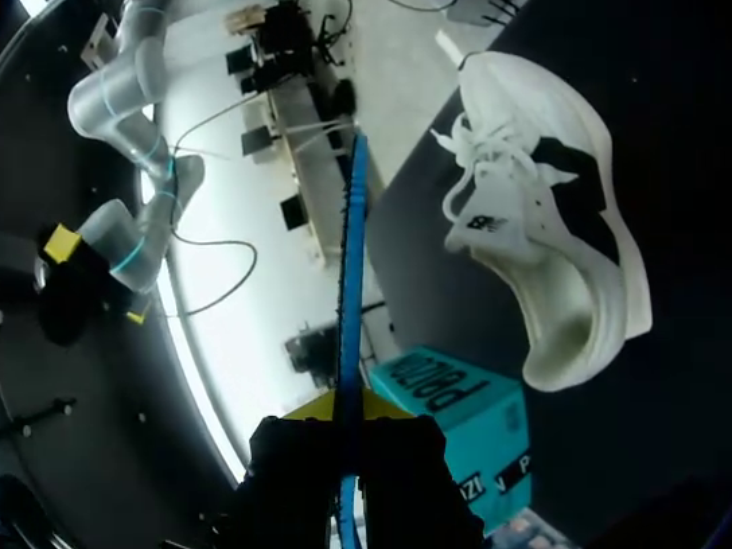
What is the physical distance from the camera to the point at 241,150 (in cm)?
308.2

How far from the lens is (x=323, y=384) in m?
2.79

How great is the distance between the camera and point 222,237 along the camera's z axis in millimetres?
2981

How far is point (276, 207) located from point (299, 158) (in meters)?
0.70

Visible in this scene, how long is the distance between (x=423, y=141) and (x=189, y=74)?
481.1 cm

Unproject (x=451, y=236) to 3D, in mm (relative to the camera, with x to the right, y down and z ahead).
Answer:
(53, -24, 169)

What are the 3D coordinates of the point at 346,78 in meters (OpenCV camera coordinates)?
(-0.167, -1.994, 2.393)

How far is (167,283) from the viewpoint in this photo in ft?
8.42

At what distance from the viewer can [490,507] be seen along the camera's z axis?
0.31 meters

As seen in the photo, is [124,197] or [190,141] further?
[190,141]

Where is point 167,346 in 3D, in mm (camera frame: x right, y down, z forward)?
(-2003, 722, 2305)

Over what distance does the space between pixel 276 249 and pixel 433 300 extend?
276.9 centimetres

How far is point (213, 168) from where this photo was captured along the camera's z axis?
300.7 cm

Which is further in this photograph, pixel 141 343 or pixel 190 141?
pixel 190 141

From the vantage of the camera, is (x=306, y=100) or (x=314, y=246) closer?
(x=314, y=246)

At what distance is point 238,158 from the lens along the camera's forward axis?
3.07 metres

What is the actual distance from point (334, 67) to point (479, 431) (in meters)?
3.40

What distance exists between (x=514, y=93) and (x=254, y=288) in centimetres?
316.0

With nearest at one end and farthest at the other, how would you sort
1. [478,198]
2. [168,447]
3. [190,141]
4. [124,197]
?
[478,198]
[168,447]
[124,197]
[190,141]

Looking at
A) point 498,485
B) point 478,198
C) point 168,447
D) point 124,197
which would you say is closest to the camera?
point 478,198

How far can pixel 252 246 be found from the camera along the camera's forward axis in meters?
2.99

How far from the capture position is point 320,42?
2180mm

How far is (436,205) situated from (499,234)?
0.31 m
